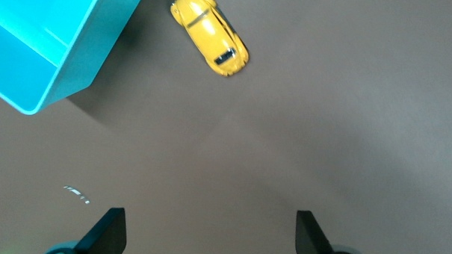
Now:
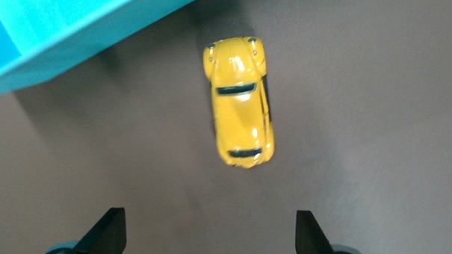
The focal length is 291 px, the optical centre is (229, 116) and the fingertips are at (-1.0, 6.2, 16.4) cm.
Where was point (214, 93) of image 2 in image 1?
[187, 29]
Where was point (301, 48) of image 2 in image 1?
out of view
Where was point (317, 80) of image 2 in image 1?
out of view
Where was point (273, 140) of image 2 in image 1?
[242, 44]
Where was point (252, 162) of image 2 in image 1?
[235, 63]
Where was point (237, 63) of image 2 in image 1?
[192, 4]
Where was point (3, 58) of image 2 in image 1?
[48, 77]
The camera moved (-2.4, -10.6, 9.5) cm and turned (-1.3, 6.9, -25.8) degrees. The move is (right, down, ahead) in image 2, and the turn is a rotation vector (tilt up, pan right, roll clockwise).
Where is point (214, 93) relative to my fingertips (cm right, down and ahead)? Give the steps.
Same point in image 1: (187, 29)
Lens distortion: small
Without the rotation = (187, 29) rotated by (1.3, -6.9, 25.8) degrees = (196, 3)
Disparity in y = 3 - 93 = -90 px
Pixels from centre = 3 - 116 = -113 px
Depth = (focal length · move down - pixels from centre · move ahead) / disparity = (291 · (-10.6) - (-113) · 9.5) / (-90) = (-3084.6 - (-1073.5)) / (-90) = -2011.1 / (-90) = 22.3 cm
Right of the camera = (x - centre x) · depth / focal length = (214 - 229) · 22.3 / 291 = -1.1 cm
Down from the camera = (y - centre y) · depth / focal length = (93 - 116) · 22.3 / 291 = -1.8 cm
Offset = (right, down, depth) - fingertips = (-1.1, -1.8, 22.3) - (-1.0, 6.2, 16.4) = (-0.1, -8.0, 5.9) cm
Is that point where the fingertips would close? no
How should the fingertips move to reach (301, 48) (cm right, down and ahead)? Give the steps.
Same point in image 1: out of view, so can't triangulate
Depth by eye ≈ 23.1 cm
Right of the camera = (x - centre x) · depth / focal length = (301 - 229) · 23.1 / 291 = 5.7 cm
Down from the camera = (y - centre y) · depth / focal length = (48 - 116) · 23.1 / 291 = -5.4 cm
Offset = (right, down, depth) - fingertips = (5.7, -5.4, 23.1) - (-1.0, 6.2, 16.4) = (6.7, -11.6, 6.7) cm
Is that point where the fingertips would close? no
